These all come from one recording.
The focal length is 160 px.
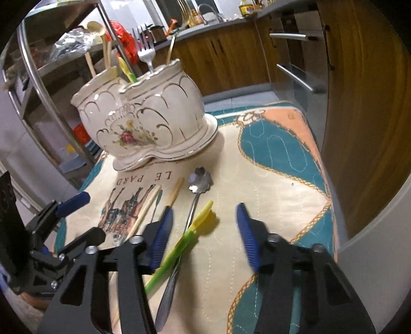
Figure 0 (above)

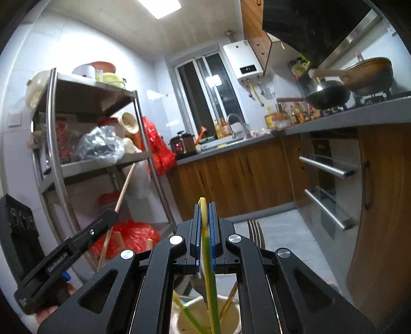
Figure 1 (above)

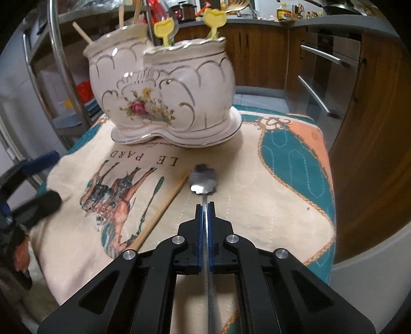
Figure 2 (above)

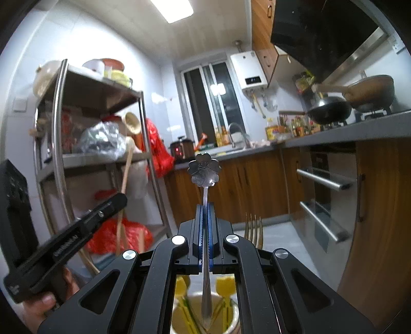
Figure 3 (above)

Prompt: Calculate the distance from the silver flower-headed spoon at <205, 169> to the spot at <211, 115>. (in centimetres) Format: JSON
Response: {"estimate_cm": 215.3}

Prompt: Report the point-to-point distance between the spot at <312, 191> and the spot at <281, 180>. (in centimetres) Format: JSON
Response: {"estimate_cm": 65.8}

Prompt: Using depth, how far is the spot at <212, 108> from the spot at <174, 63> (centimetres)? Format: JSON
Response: {"estimate_cm": 96.9}

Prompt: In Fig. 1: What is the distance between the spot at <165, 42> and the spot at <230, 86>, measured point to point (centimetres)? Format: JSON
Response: {"estimate_cm": 114.7}

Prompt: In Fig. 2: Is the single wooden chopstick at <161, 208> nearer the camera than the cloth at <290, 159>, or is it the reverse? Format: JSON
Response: {"estimate": "single wooden chopstick"}

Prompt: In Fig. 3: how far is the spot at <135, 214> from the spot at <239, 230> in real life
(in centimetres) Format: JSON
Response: {"estimate_cm": 100.3}

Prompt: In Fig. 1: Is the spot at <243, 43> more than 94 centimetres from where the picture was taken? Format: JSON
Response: {"estimate": true}

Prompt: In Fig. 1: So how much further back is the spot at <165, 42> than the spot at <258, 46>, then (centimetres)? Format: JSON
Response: {"estimate_cm": 34.7}

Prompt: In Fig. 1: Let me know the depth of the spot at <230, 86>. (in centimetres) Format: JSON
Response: {"estimate_cm": 197.0}

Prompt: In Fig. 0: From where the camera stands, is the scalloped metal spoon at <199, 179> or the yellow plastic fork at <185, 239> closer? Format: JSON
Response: {"estimate": "yellow plastic fork"}

